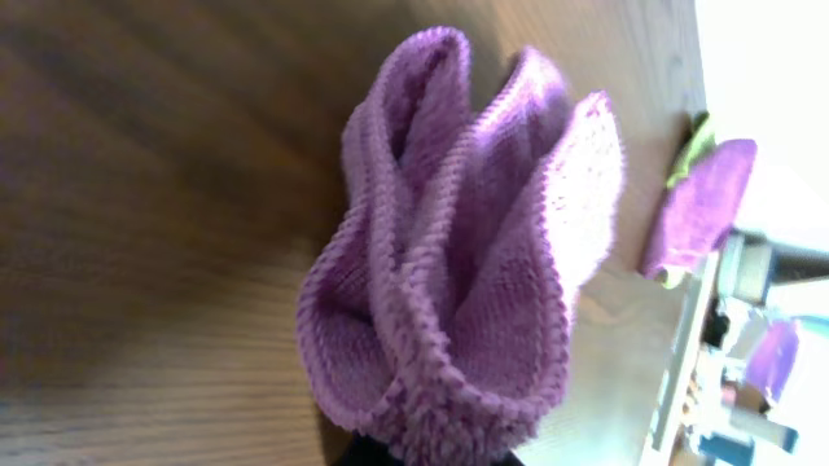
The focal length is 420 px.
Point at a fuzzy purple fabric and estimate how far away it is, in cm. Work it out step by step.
Location: (692, 227)
Edges: (676, 265), (727, 142)
Span in the image = √((727 - 676)² + (265 - 142)²) = 133 px
Physical span ≈ 16.0 cm
Distance from the camera = focal length × physical span / span in the image = 420 × 16.0 / 133 = 50.5 cm
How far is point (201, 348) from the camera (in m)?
0.11
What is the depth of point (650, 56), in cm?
34.5
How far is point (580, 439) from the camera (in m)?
0.42
